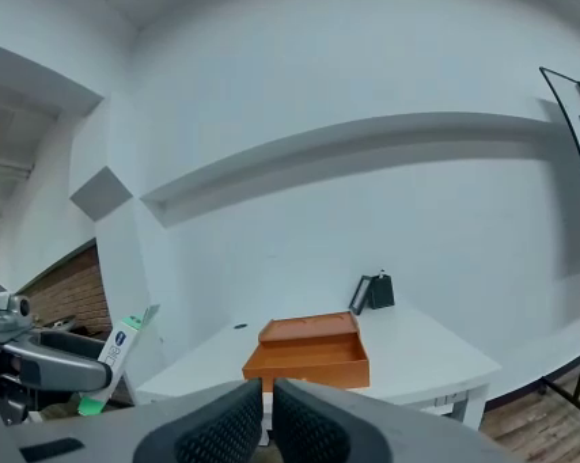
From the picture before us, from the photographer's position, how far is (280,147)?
91.9 centimetres

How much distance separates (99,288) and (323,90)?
1966 mm

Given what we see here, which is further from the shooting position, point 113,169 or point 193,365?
point 113,169

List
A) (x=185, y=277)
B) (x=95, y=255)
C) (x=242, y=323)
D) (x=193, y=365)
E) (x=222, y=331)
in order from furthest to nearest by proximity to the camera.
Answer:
(x=95, y=255) > (x=185, y=277) > (x=242, y=323) > (x=222, y=331) > (x=193, y=365)

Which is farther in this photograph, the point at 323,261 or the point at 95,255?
the point at 95,255

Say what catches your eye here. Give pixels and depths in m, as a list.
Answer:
- low orange box (309,348): 0.459 m

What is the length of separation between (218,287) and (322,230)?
23.43 inches

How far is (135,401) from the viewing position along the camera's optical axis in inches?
38.07

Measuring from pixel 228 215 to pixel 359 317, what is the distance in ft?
2.52

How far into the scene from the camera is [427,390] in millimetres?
255

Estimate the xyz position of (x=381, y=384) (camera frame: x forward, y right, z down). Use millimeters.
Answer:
(300, 177, 271)

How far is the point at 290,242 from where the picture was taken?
95.8 cm

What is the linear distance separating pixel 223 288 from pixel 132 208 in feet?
2.15

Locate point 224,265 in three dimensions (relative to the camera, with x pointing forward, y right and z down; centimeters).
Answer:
(99.6, -33.0, 16.6)

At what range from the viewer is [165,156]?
0.94m

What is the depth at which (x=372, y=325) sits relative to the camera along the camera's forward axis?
0.62 metres

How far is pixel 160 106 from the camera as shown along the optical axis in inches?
39.09

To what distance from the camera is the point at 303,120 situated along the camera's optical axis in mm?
849
